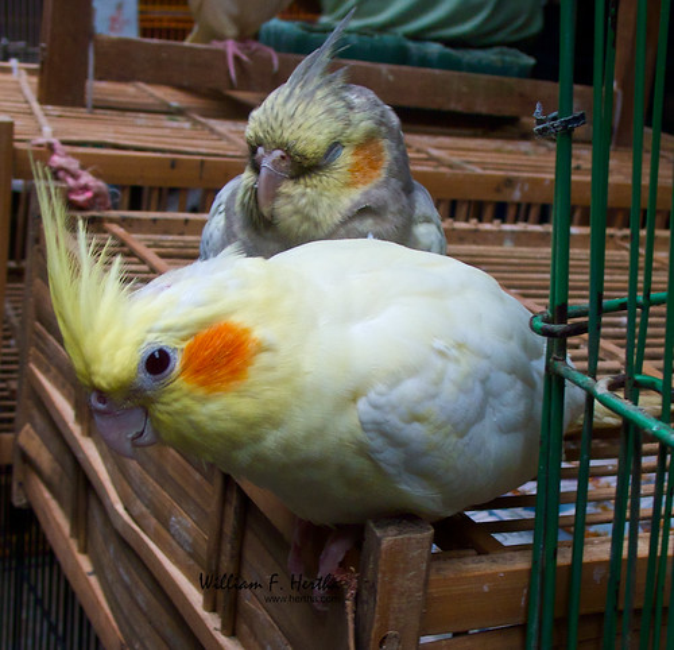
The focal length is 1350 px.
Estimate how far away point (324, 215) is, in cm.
40.9
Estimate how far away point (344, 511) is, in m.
0.312
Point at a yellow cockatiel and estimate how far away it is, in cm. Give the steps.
Pixel: (313, 372)
Edge pixels: (58, 320), (576, 409)
Span in pixels = sqrt((576 - 58)**2 + (409 - 320)**2) = 526 px
Physical span ~ 11.7 cm
Depth = focal length * physical span / span in pixels = 1350 * 11.7 / 526 = 30.0 cm
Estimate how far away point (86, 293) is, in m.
0.297
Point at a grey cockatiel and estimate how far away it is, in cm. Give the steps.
Pixel: (322, 171)
Edge pixels: (220, 190), (406, 155)
Span in pixels = sqrt((406 - 220)**2 + (190 - 155)**2) = 189 px
Physical span ~ 5.8 cm
Depth = focal length * physical span / span in pixels = 1350 * 5.8 / 189 = 41.4 cm
